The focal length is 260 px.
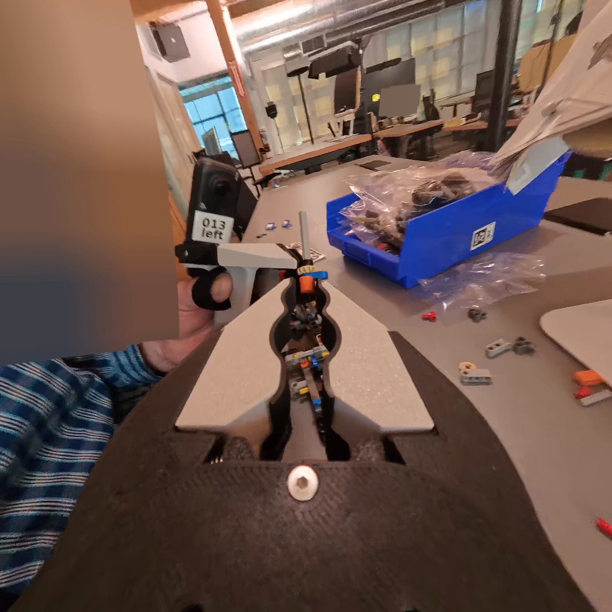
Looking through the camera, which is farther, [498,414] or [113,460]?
[498,414]

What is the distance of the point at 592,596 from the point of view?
12.3 cm

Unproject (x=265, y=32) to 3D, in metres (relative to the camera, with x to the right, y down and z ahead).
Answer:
(-0.712, -4.829, 4.536)

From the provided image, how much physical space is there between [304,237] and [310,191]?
110.4 cm

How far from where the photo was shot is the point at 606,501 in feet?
0.485

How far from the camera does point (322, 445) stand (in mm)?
216

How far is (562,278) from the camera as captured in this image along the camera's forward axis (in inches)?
11.92

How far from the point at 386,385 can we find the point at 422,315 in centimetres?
26.0

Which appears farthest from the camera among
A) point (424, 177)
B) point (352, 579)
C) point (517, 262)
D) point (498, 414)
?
point (424, 177)

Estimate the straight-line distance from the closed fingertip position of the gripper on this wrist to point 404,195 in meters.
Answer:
0.282

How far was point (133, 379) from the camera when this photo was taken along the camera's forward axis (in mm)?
309

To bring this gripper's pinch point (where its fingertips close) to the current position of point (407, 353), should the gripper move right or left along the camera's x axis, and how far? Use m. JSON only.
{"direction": "right", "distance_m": 0.033}

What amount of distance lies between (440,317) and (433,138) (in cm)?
584.0

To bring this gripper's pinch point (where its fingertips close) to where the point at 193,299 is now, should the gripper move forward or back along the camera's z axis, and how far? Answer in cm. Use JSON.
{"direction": "forward", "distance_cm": 4.9}

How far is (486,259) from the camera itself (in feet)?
1.154

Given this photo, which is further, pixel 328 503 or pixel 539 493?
pixel 539 493

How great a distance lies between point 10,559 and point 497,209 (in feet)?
1.888

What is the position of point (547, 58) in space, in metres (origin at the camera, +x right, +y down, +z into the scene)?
(1.428, -1.462, 1.516)

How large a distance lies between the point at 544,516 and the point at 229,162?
1.460 meters

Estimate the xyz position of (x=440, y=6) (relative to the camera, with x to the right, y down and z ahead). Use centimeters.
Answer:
(251.1, -560.3, 480.9)

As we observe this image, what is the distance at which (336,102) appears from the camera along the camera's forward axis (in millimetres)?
2022

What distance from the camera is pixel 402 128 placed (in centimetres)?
381.7

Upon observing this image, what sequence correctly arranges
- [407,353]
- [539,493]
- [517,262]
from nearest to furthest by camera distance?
[407,353], [539,493], [517,262]

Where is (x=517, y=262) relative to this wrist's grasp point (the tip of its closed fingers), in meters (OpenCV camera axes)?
(0.276, -0.042, 0.183)

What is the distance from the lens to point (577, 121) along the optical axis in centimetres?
18.0

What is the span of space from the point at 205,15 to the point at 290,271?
21.361 ft

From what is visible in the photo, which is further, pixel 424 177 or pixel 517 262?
pixel 424 177
